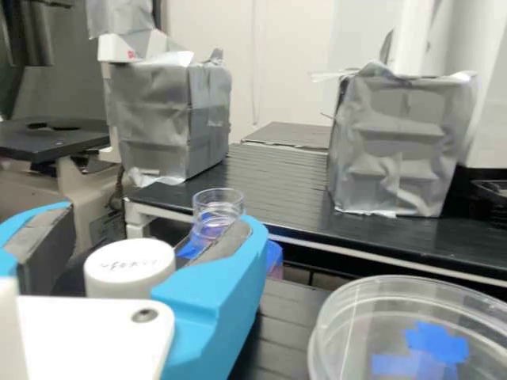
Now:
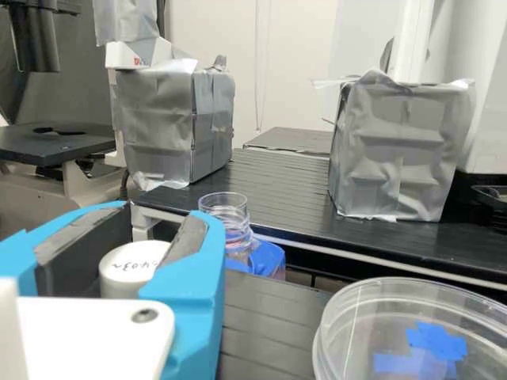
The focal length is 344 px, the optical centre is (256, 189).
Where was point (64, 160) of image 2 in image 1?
[58, 156]
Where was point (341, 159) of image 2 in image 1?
[340, 154]
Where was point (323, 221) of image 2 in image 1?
[321, 217]
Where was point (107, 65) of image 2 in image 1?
[100, 58]
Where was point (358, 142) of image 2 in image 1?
[357, 137]
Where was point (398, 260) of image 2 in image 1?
[397, 257]
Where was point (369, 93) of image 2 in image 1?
[368, 85]
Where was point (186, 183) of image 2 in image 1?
[182, 179]
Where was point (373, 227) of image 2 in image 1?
[372, 223]
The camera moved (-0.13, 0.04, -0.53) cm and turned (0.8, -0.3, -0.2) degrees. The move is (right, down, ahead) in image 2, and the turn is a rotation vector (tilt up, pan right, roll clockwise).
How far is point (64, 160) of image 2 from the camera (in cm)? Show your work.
Same point in image 1: (58, 156)
Lens distortion: small
Without the rotation = (58, 156) rotated by (-0.8, 0.3, 0.2) degrees = (61, 160)
Disparity in x = 61 - 64 = -3 px, too small to triangulate
Depth by eye: about 38.7 cm
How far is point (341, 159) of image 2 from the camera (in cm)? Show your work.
Same point in image 1: (340, 154)
Lens distortion: small
Without the rotation = (340, 154) rotated by (-0.8, 0.3, 0.2) degrees = (342, 159)
Disparity in x = 342 - 341 = 1 px, too small to triangulate
Depth by eye: about 29.6 cm
